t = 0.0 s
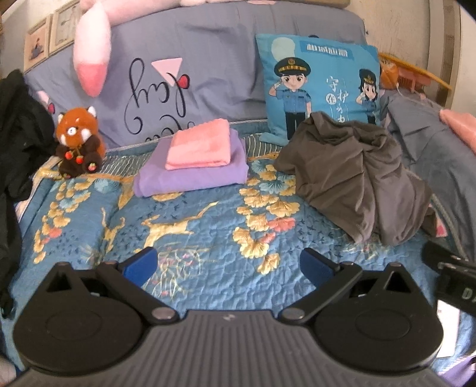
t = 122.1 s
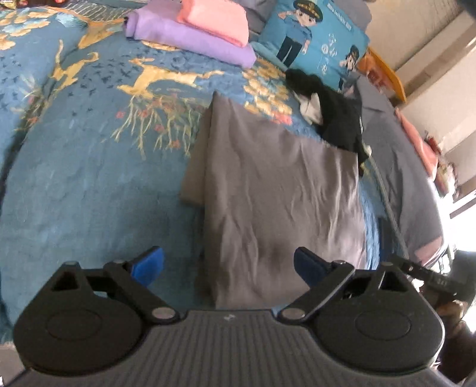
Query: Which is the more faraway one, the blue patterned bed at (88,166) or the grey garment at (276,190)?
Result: It's the grey garment.
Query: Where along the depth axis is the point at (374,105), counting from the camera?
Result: 62.8 cm or so.
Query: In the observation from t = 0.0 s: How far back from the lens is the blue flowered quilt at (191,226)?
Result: Somewhere near 47.6 cm.
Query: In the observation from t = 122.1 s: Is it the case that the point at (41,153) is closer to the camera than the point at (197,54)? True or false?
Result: True.
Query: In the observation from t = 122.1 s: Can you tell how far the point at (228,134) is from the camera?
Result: 26.1 cm from the camera.
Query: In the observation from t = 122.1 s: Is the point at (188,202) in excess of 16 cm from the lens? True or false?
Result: True.
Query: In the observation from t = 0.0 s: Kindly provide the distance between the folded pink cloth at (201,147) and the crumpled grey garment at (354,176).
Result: ~36.0 cm
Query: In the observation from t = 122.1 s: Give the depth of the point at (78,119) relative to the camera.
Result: About 20.9 cm from the camera.
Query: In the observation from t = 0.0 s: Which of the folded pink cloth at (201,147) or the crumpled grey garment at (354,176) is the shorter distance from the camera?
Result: I'd say the crumpled grey garment.
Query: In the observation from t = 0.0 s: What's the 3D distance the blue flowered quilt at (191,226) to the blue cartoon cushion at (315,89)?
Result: Just about 54.6 cm.
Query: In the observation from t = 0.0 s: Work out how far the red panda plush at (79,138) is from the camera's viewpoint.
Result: 58.5 cm, roughly.
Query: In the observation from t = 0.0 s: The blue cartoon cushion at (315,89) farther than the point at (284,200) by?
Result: Close to 9.6 cm.
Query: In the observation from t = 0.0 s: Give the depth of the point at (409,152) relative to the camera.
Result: Somewhere near 52.3 cm.
